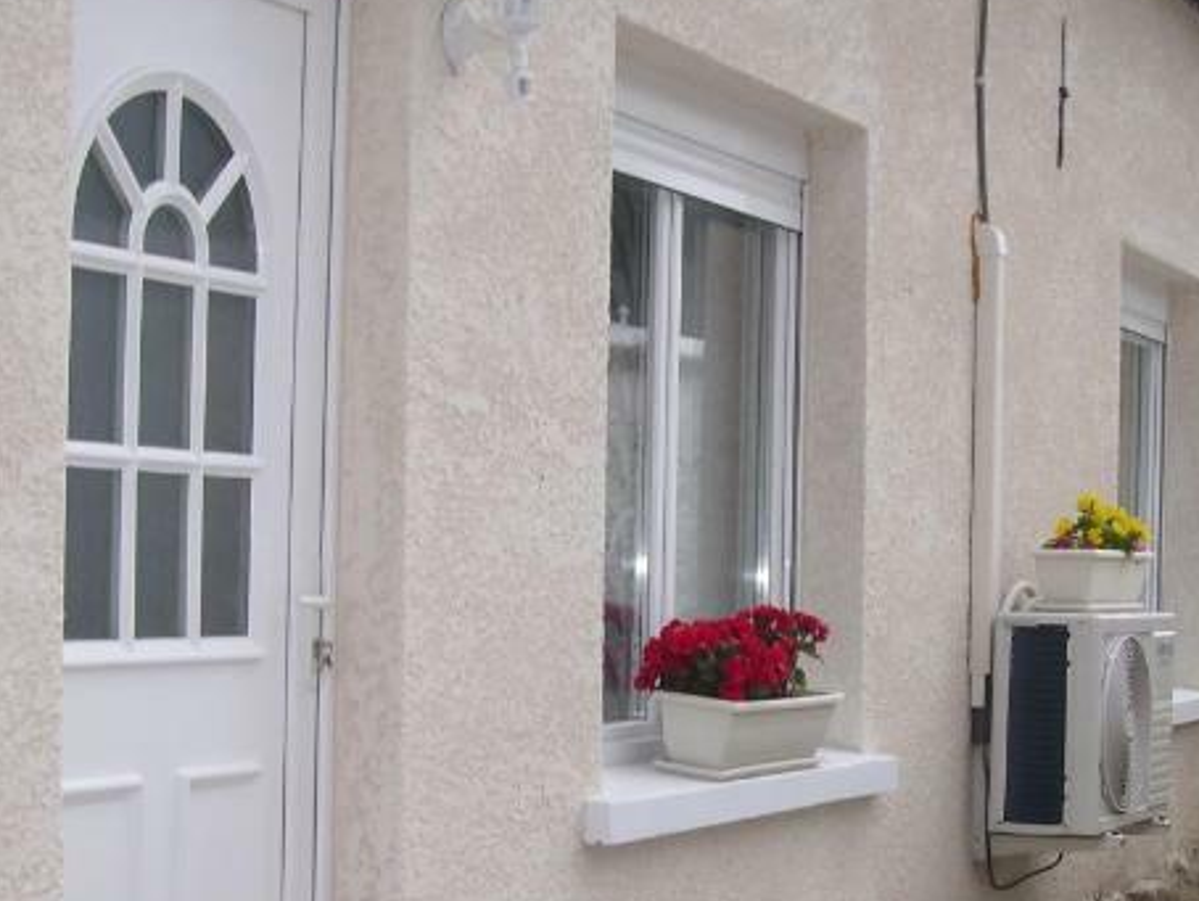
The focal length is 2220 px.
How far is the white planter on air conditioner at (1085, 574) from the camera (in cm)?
692.2
